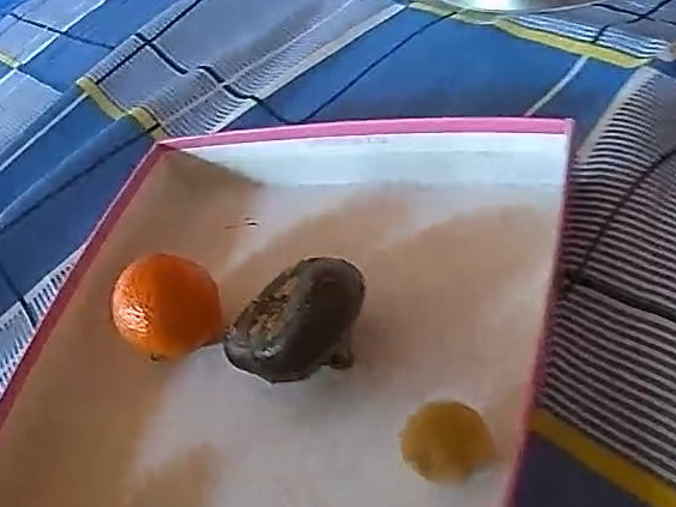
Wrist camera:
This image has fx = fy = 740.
estimated width of the small round tan fruit at pixel column 441, row 441	1in
